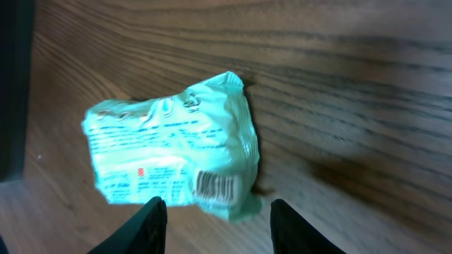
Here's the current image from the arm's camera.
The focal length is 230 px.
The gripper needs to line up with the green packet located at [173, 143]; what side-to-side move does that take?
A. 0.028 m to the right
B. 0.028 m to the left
B.

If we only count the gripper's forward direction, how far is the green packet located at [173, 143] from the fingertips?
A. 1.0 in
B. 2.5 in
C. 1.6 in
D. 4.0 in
C.

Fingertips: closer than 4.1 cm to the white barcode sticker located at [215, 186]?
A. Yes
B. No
A.

